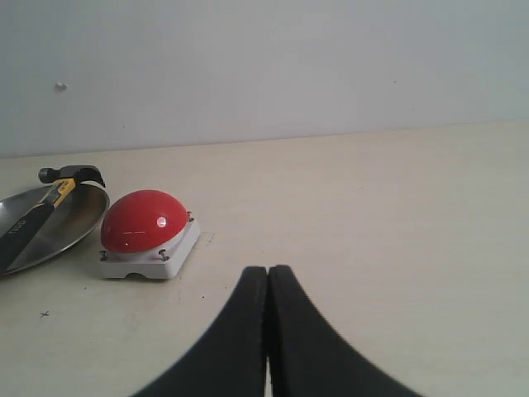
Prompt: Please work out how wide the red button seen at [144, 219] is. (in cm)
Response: That'd be about 8.6cm.

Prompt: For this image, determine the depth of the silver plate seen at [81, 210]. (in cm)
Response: The silver plate seen at [81, 210] sits about 56.4cm away.

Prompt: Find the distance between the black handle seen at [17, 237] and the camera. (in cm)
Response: About 46.7cm from the camera.

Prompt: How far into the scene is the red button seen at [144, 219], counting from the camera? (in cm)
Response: 41.1cm, roughly.

